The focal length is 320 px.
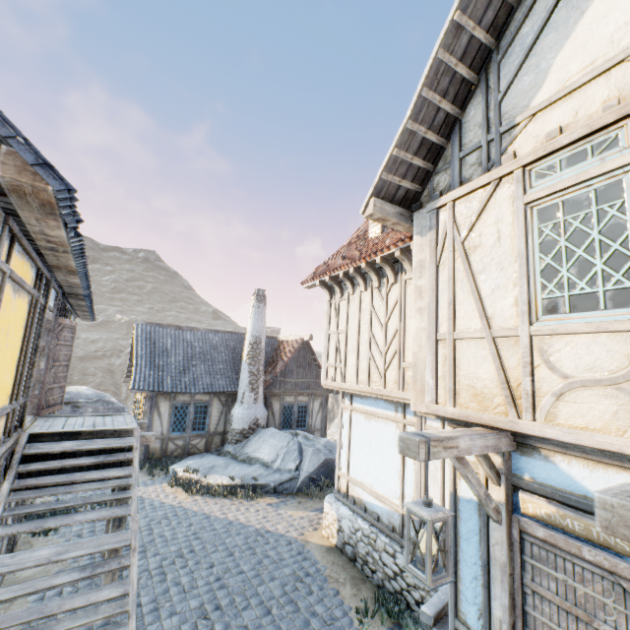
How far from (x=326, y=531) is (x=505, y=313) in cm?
791

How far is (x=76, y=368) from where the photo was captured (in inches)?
1654

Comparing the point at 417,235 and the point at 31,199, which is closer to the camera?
the point at 31,199

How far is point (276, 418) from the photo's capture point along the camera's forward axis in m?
15.9

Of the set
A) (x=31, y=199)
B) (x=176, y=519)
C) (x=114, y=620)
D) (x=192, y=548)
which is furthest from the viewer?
(x=176, y=519)

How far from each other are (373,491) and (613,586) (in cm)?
528

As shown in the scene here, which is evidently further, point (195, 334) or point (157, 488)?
point (195, 334)

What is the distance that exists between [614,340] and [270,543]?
8.56 m

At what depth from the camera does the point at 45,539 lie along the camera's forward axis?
7.57 m

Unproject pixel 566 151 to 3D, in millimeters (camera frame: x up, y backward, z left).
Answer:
(1654, -3180, -2539)

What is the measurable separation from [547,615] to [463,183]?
4923 mm

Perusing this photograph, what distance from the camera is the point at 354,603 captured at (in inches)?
242

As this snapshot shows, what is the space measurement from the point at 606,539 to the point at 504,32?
5.84 metres

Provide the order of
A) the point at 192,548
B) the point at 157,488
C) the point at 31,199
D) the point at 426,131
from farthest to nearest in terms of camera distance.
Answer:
the point at 157,488
the point at 192,548
the point at 426,131
the point at 31,199

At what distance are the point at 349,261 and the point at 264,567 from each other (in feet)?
23.8

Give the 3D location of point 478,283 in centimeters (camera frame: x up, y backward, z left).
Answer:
(38, -383, -199)

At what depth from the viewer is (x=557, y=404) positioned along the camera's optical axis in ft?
9.72

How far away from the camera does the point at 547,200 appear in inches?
129

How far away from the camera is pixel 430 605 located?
4.24 m

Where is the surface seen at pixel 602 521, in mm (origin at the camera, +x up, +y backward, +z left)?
(-1079, -1648, -1507)

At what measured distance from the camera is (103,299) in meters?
77.0

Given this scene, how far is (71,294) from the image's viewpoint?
24.0 ft

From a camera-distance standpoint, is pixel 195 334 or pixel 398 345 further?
pixel 195 334
